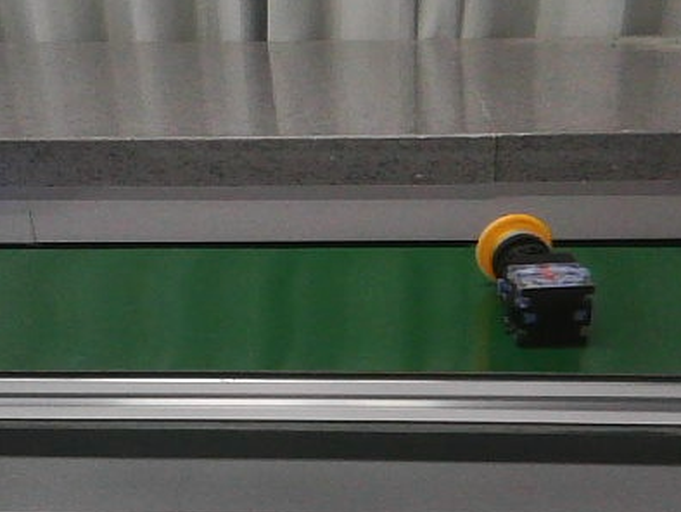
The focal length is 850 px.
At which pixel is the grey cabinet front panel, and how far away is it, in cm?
(571, 218), 68.0 cm
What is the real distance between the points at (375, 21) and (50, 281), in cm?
88.0
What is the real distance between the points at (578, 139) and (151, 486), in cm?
41.6
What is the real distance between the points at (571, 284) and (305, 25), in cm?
97.8
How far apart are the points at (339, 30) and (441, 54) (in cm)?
15.9
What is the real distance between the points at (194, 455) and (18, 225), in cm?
37.8
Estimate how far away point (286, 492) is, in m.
0.395
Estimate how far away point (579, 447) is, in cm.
42.3
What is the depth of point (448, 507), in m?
0.382
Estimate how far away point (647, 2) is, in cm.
124.2
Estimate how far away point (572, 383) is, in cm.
35.2
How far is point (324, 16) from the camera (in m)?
1.260
